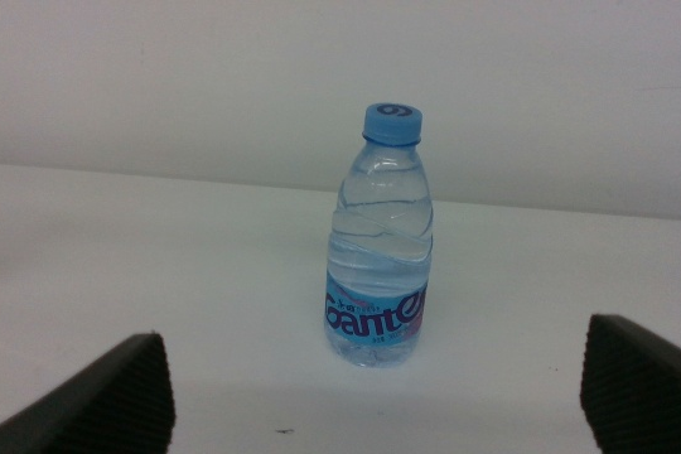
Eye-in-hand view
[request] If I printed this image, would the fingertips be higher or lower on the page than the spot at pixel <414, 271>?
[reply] Lower.
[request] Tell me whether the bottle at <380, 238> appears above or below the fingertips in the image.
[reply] Above.
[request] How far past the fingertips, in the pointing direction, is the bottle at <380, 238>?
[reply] 20.7 cm.
